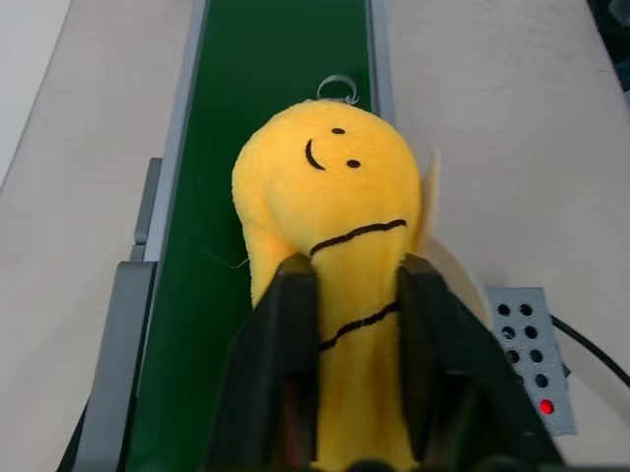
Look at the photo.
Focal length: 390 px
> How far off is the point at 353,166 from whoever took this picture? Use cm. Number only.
10.1
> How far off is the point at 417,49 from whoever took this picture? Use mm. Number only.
277
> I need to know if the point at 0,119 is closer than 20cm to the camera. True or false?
false
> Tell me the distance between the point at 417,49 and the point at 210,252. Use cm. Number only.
23.2
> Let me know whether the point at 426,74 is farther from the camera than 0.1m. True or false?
true
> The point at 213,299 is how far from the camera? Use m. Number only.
0.123
